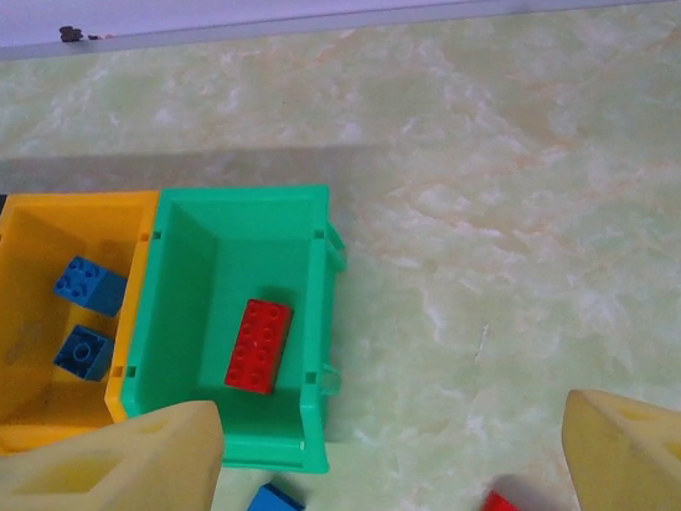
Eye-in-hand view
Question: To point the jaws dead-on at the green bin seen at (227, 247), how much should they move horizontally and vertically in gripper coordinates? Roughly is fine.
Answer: 13 centimetres to the left; 11 centimetres down.

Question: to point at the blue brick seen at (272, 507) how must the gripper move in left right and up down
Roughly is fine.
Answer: 7 centimetres to the left; 23 centimetres down.

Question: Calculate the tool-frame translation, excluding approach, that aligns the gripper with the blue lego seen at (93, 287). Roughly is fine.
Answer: 22 centimetres to the left; 12 centimetres down.

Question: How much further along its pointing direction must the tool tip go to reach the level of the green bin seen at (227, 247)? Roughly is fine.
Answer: 29 centimetres.

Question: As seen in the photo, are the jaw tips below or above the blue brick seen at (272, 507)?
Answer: Above.

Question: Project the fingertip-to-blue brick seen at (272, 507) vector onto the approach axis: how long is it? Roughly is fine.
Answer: 14 centimetres.

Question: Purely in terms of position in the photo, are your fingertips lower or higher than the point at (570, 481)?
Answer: Higher.

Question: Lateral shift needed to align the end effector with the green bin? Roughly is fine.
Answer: 13 centimetres to the left.

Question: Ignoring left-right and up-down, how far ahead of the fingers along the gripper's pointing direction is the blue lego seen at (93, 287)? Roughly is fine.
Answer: 24 centimetres.

